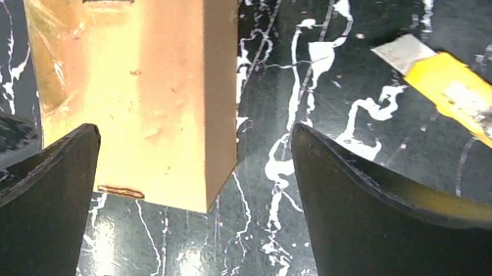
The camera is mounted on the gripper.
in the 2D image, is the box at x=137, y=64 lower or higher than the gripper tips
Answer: higher
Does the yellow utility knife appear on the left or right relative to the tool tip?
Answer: right
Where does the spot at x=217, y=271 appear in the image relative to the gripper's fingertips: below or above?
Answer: below
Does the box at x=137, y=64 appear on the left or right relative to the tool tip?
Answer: left
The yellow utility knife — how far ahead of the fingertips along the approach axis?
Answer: 3.6 cm
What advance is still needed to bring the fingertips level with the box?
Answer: 4.9 cm
